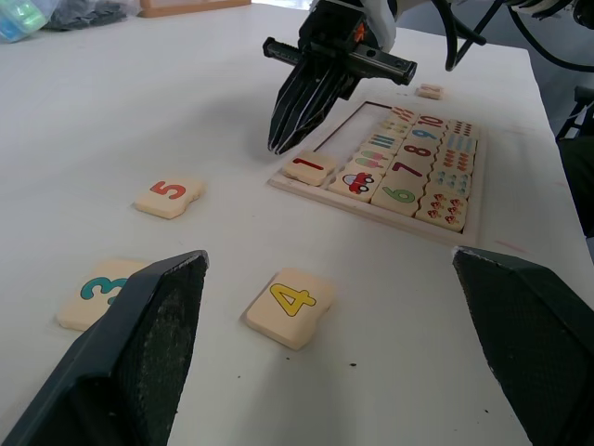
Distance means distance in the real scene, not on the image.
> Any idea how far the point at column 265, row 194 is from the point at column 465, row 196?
Best guess: 0.131 m.
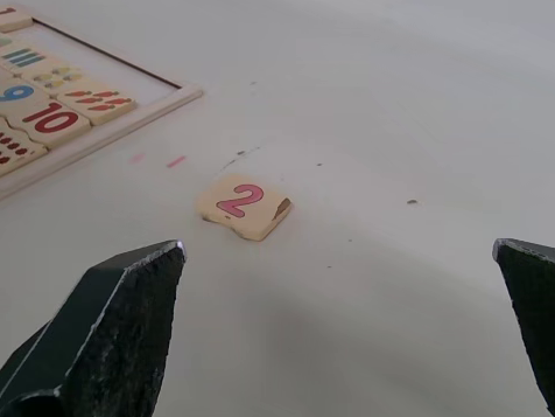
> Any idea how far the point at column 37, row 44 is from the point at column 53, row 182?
Best guess: 0.152 m.
